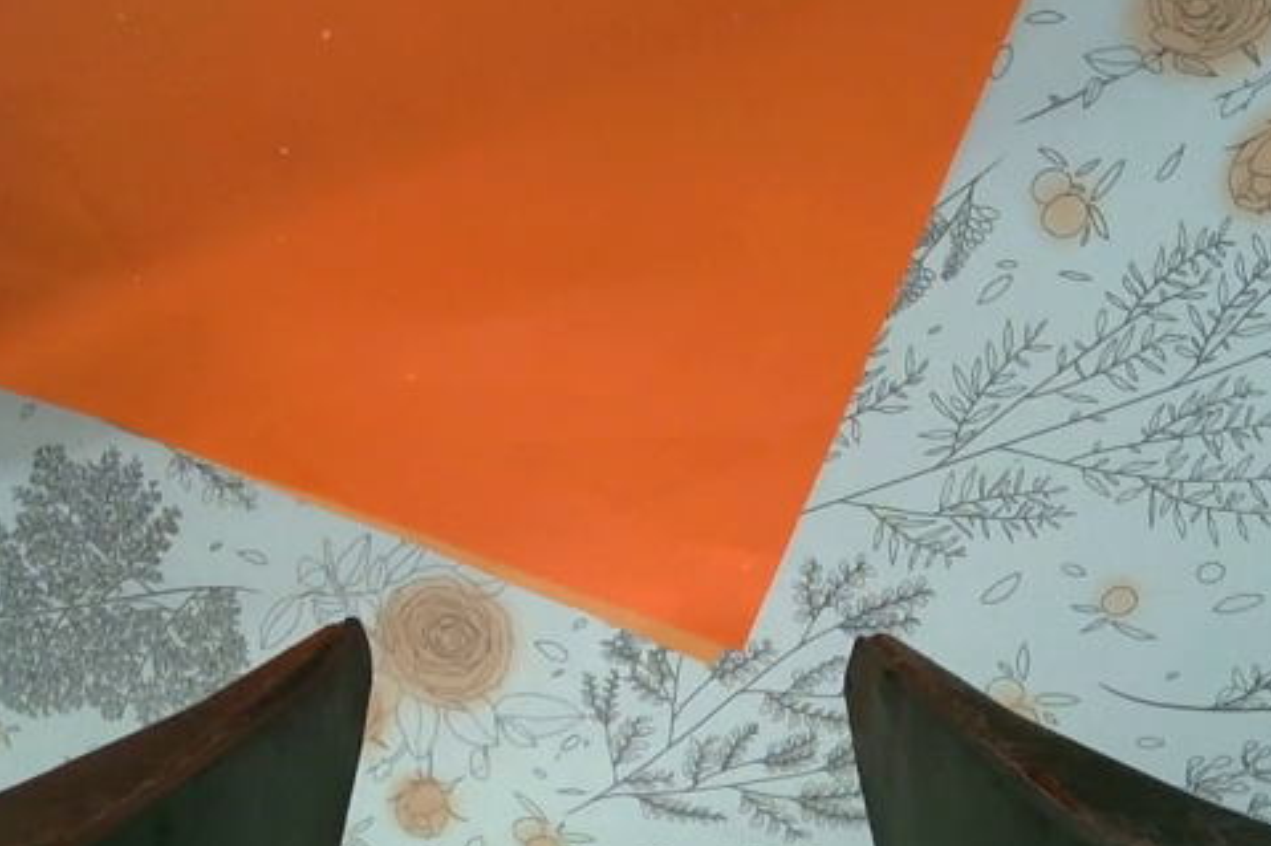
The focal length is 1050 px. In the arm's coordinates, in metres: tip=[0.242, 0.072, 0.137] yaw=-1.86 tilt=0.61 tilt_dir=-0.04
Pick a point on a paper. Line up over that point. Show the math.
Paper: pixel (401, 205)
Spot straight below the gripper: (692, 458)
Gap right in the image ≈ -0.074 m
Gap up in the image ≈ 0.063 m
Image right, in the arm's axes = (cos(yaw), sin(yaw)) = (cos(-1.86), sin(-1.86)) = (-0.285, -0.958)
Image up, in the arm's axes = (-sin(yaw), cos(yaw)) = (0.958, -0.285)
Move = gap right × image right + gap up × image up = -0.074 × (-0.285, -0.958) + 0.063 × (0.958, -0.285) = (0.081, 0.053) m
Goal = tip + move = (0.242, 0.072) + (0.081, 0.053) = (0.323, 0.125) m
Distance to move = √(0.081² + 0.053²) = 0.097 m
Lined up before moving (within 0.02 m)? 0.097 ≥ 0.02, so no
